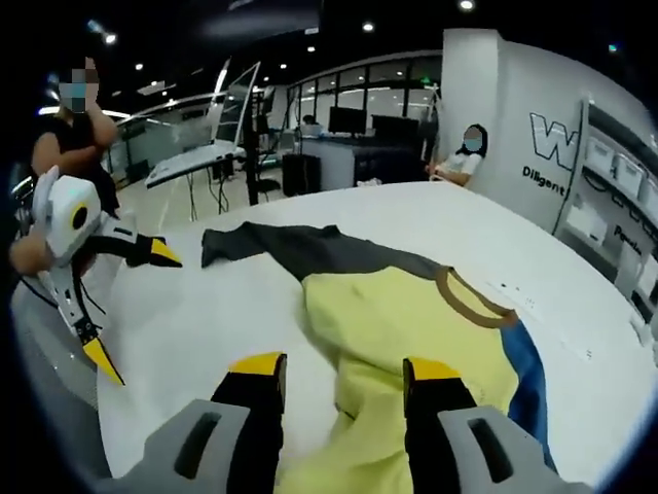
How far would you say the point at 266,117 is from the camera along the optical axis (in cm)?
222.0

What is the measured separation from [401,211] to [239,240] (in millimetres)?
369

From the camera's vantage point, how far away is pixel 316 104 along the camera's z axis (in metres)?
4.45

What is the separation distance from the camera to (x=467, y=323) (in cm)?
22.2

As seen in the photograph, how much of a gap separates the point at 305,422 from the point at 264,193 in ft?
9.23

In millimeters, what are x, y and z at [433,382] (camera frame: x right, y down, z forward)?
(39, 53, 75)

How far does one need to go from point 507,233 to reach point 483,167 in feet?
6.29

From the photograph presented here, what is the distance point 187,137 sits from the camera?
3567 mm

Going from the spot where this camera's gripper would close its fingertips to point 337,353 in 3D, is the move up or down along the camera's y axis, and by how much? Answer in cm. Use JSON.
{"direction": "down", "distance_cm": 3.7}

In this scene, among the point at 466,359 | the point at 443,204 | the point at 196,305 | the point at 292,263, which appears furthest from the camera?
the point at 443,204

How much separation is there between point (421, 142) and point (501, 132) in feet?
3.23

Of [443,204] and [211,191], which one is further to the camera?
[211,191]

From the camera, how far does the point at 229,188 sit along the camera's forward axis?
2860mm

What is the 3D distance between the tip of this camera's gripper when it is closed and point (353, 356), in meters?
0.06

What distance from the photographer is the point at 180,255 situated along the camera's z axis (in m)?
0.30

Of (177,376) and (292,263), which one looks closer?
(177,376)

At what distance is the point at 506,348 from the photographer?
0.602 feet

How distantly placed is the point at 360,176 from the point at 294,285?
1930 mm

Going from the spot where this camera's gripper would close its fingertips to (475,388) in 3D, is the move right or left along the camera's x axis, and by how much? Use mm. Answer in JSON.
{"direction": "right", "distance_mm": 118}

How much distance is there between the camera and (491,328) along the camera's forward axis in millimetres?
212

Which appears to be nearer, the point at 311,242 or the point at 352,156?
the point at 311,242

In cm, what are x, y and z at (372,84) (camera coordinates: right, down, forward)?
(59.2, -325.0, 310.4)

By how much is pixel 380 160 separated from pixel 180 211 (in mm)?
2463

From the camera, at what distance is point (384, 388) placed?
0.15 metres

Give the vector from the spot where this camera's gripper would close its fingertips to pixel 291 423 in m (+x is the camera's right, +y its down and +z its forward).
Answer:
(-0.051, 0.078, 0.006)

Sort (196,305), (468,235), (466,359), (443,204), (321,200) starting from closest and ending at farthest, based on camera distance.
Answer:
(466,359) < (196,305) < (468,235) < (321,200) < (443,204)

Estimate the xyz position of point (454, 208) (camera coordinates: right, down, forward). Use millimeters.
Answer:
(342, -148, 578)
